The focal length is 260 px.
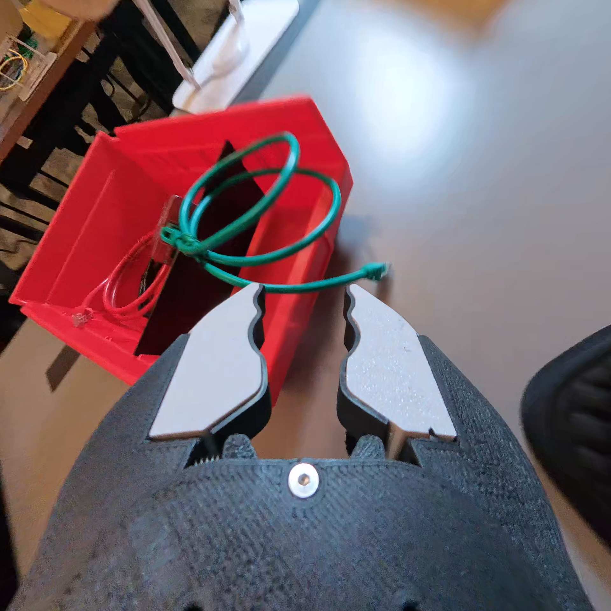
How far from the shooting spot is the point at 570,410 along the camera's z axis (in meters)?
0.140

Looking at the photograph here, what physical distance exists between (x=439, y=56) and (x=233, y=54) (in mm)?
329

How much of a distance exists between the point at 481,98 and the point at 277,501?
0.332 m

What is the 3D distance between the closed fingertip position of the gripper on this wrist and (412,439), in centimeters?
9.6

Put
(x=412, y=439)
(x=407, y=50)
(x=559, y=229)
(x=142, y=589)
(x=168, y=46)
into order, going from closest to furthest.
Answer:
(x=142, y=589) < (x=412, y=439) < (x=559, y=229) < (x=407, y=50) < (x=168, y=46)

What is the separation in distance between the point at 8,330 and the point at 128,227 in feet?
6.107

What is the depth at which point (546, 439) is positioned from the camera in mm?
142

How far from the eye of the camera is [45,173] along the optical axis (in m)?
1.939

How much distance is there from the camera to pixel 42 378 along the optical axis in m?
0.384

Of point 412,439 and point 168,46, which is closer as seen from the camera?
point 412,439

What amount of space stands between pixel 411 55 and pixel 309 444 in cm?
40.3

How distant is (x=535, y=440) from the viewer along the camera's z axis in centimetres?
14.8

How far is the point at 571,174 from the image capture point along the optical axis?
186mm

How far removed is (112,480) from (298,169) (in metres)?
0.222

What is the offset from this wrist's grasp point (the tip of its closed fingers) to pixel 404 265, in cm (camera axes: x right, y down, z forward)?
(8.5, -2.5, 7.4)

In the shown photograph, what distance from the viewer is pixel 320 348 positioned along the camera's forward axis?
0.743ft

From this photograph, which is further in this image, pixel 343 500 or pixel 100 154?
pixel 100 154

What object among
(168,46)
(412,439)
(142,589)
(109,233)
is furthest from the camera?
(168,46)

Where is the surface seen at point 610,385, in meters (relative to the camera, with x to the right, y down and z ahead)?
(0.162, 0.043, 0.136)

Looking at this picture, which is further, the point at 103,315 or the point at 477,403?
the point at 103,315

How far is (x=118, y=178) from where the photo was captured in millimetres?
313

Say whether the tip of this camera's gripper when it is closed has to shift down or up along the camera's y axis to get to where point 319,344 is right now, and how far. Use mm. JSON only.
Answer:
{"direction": "down", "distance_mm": 44}

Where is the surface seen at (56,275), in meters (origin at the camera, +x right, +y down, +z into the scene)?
(-0.280, -0.034, 0.289)

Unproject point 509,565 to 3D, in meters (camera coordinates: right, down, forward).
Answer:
(0.032, 0.041, 0.040)

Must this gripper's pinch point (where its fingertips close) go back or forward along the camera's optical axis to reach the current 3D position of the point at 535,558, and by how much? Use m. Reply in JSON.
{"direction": "back", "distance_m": 0.101}

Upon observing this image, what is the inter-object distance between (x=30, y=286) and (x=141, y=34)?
74.50 inches

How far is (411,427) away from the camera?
6.4cm
